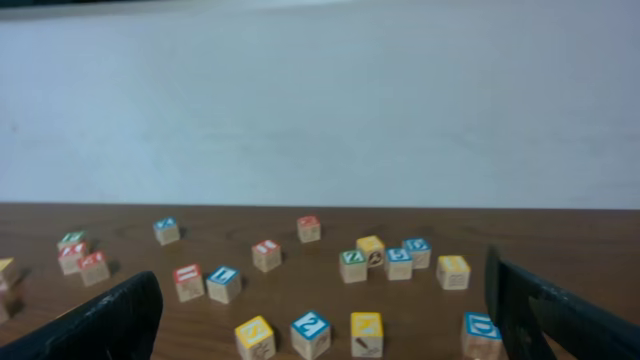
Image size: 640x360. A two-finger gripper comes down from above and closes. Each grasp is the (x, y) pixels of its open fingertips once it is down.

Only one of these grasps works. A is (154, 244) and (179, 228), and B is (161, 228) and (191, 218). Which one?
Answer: A

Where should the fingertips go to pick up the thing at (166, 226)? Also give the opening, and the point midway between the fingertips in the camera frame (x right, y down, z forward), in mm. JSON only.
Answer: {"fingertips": [[151, 242], [183, 230]], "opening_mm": 53, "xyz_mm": [-250, 97, 543]}

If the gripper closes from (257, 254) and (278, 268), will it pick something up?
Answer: Yes

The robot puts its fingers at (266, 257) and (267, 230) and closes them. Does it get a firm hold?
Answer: No

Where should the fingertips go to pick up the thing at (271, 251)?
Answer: [[242, 266], [284, 250]]

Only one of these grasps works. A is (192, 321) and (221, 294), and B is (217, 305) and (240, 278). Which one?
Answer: B

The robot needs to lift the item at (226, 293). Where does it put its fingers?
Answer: [[203, 307], [243, 275]]

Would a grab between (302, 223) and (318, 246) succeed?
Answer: Yes

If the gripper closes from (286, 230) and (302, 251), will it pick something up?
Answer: No

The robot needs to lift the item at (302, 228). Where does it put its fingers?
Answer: [[293, 237], [323, 231]]

